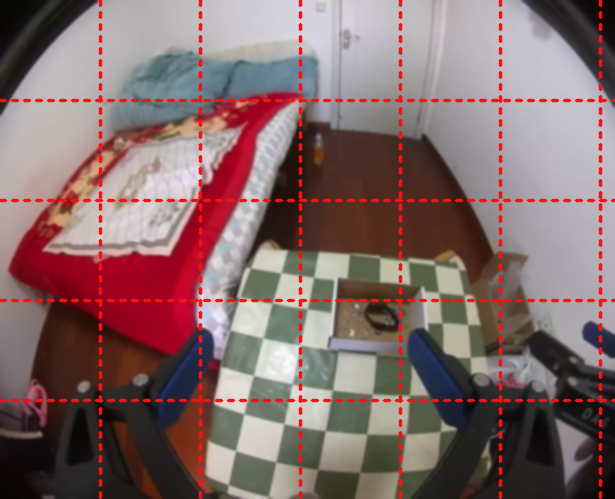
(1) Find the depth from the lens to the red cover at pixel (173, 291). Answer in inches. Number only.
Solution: 17.8
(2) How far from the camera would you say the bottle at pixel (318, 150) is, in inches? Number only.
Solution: 60.7
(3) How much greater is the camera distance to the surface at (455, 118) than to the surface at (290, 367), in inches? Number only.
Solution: 35.2
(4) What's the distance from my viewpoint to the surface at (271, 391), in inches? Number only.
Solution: 15.1
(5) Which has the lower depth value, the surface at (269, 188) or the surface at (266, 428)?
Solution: surface at (266, 428)
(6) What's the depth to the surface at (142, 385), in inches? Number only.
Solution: 2.4
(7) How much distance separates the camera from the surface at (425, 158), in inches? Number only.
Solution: 68.9
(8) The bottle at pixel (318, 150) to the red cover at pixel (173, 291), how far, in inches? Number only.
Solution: 56.2
